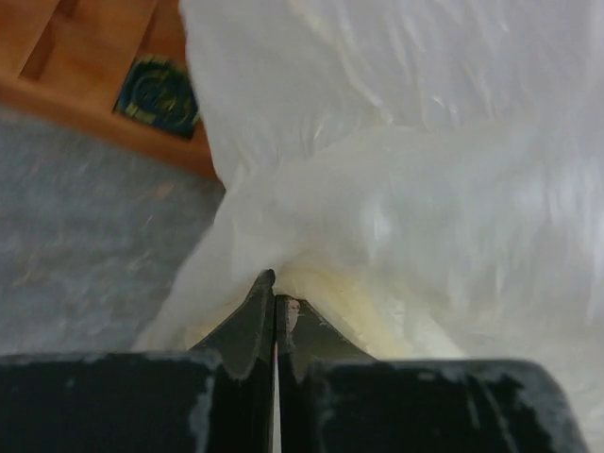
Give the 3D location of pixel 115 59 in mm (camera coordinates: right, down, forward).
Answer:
(-200, -179, 426)

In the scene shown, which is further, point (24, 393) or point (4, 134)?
point (4, 134)

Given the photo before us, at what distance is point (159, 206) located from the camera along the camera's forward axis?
1.413 feet

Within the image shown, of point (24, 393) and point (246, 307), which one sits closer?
point (24, 393)

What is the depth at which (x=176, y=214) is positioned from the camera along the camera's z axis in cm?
43.6

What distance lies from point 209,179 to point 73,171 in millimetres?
141

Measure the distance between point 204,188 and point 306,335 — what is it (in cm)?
39.8

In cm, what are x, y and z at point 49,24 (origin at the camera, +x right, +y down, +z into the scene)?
(-25.0, -20.1, 38.9)

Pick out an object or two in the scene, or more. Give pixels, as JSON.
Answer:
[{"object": "bag", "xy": [442, 170]}]

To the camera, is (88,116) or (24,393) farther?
(88,116)

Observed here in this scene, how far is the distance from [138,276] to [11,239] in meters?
0.116

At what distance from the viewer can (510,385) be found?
3.2 cm

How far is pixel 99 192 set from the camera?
404 millimetres

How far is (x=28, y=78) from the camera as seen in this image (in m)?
0.379

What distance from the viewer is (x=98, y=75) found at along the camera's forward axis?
0.436 metres

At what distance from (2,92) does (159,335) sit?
0.273m

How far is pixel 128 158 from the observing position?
1.412 feet

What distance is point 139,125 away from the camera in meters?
0.395
